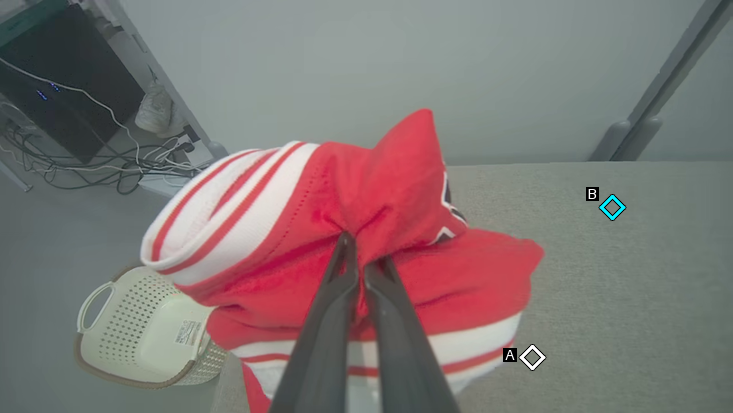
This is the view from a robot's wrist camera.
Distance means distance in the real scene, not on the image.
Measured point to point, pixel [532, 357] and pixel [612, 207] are 21.4 centimetres apart.
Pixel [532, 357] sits 23.5 centimetres from the camera.
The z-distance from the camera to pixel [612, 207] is 32.0 centimetres.
